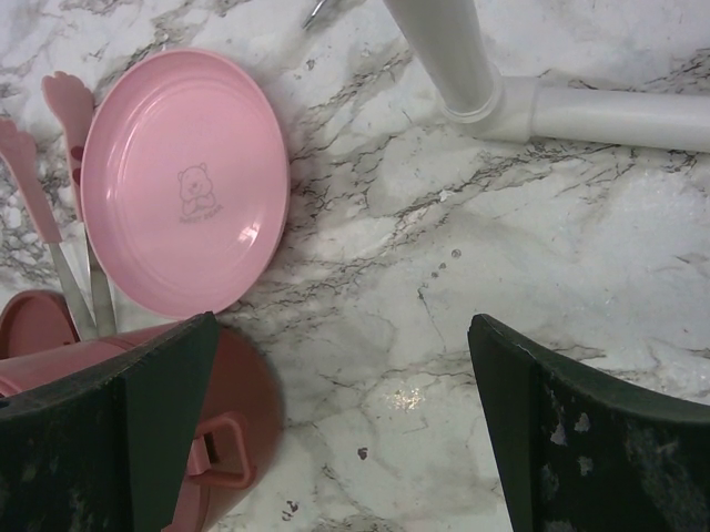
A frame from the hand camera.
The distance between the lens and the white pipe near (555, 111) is 22 centimeters.
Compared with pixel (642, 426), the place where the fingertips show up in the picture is higher.
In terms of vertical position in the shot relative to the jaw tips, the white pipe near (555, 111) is further up.
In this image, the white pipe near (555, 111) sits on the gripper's right.
